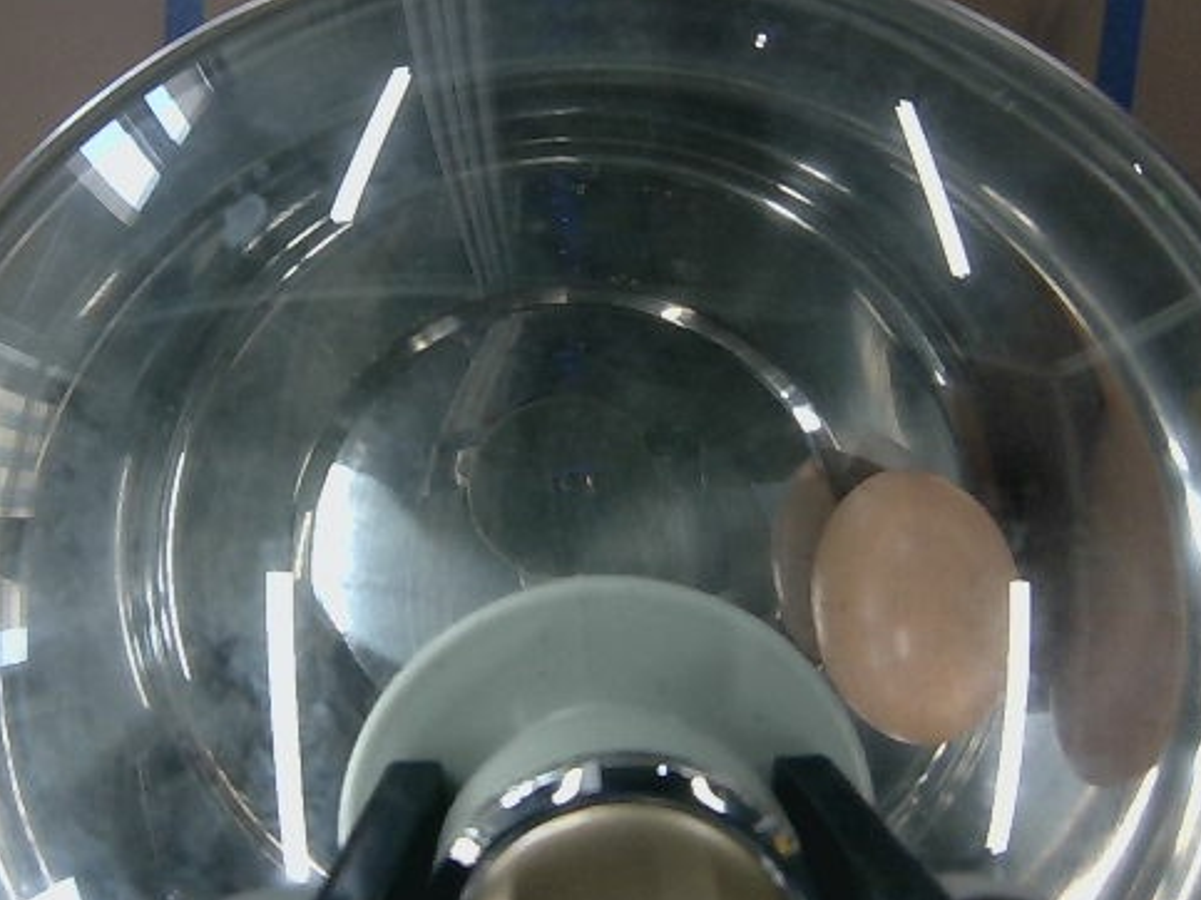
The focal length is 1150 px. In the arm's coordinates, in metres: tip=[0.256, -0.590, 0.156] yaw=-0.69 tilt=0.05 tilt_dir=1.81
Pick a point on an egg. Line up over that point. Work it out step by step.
Egg: pixel (913, 573)
Where the gripper would land: (586, 572)
Offset right in the image ≈ 0.066 m
Offset up in the image ≈ 0.016 m
Image right, in the arm's axes = (cos(yaw), sin(yaw)) = (cos(-0.69), sin(-0.69)) = (0.771, -0.637)
Image up, in the arm's axes = (-sin(yaw), cos(yaw)) = (0.637, 0.771)
Move = offset right × image right + offset up × image up = 0.066 × (0.771, -0.637) + 0.016 × (0.637, 0.771) = (0.061, -0.030) m
Goal = tip + move = (0.256, -0.590) + (0.061, -0.030) = (0.317, -0.620) m
Length of the move = √(0.061² + (-0.030)²) = 0.068 m
Lined up already (within 0.02 m)? 0.068 ≥ 0.02, so no
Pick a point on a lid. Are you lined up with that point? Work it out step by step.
Lid: pixel (498, 267)
Where the gripper would land: (586, 572)
Offset right in the image ≈ -0.019 m
Offset up in the image ≈ 0.080 m
Image right, in the arm's axes = (cos(yaw), sin(yaw)) = (cos(-0.69), sin(-0.69)) = (0.771, -0.637)
Image up, in the arm's axes = (-sin(yaw), cos(yaw)) = (0.637, 0.771)
Move = offset right × image right + offset up × image up = -0.019 × (0.771, -0.637) + 0.080 × (0.637, 0.771) = (0.036, 0.074) m
Goal = tip + move = (0.256, -0.590) + (0.036, 0.074) = (0.292, -0.516) m
Length of the move = √(0.036² + 0.074²) = 0.082 m
Lined up (within 0.02 m)? 0.082 ≥ 0.02, so no
